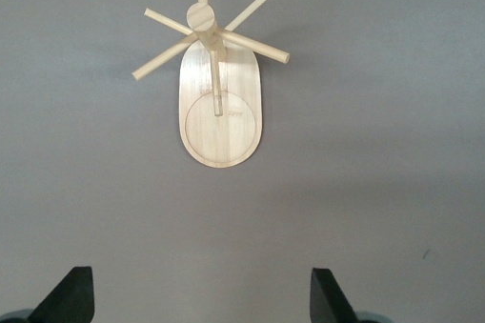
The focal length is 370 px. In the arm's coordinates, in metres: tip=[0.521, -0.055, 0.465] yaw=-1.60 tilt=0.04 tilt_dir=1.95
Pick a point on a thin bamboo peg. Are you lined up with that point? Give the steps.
Thin bamboo peg: pixel (176, 49)
Going straight down, the gripper lands at: (230, 158)
Gap right in the image ≈ -0.044 m
Gap up in the image ≈ 0.143 m
Image right, in the arm's axes = (cos(yaw), sin(yaw)) = (cos(-1.60), sin(-1.60)) = (-0.029, -1.000)
Image up, in the arm's axes = (-sin(yaw), cos(yaw)) = (1.000, -0.029)
Move = gap right * image right + gap up * image up = -0.044 * (-0.029, -1.000) + 0.143 * (1.000, -0.029) = (0.144, 0.040) m
Goal = tip + move = (0.521, -0.055) + (0.144, 0.040) = (0.665, -0.015) m
Length of the move = sqrt(0.144^2 + 0.040^2) = 0.149 m
Lined up (within 0.02 m)? 0.149 >= 0.02, so no
